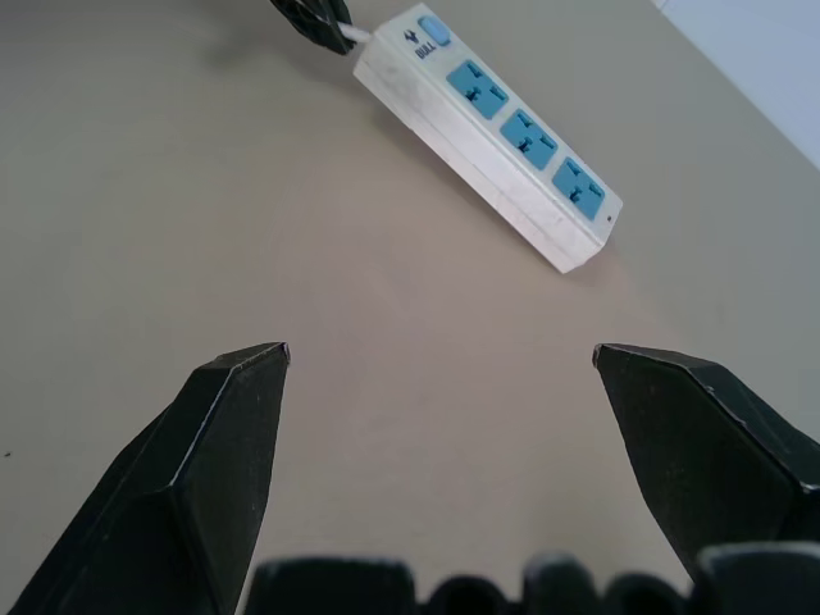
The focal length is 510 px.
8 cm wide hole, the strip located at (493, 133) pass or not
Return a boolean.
true
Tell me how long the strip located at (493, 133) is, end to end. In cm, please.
Probably 17.9 cm.
